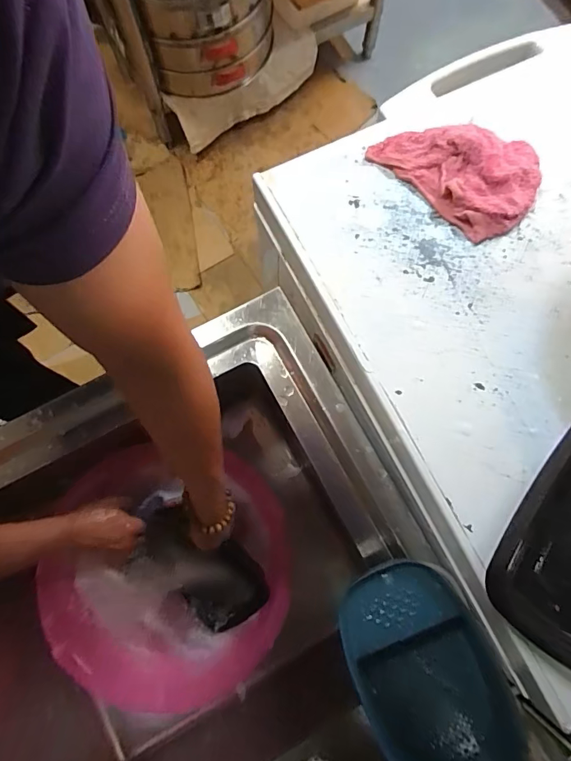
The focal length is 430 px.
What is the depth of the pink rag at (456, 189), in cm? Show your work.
Endpoints: (394, 134), (514, 227)
Real size ≈ 17.6 cm
Apparent size = √((514 − 394)² + (227 − 134)²) = 152 px
Distance = focal length × real size ÷ apparent size = 430 × 17.6 ÷ 152 = 49.8 cm
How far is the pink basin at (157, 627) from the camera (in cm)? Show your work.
Endpoints: (148, 443), (148, 713)
Real size ≈ 40.8 cm
Apparent size = 713 − 443 = 270 px
Distance = focal length × real size ÷ apparent size = 430 × 40.8 ÷ 270 = 65.0 cm
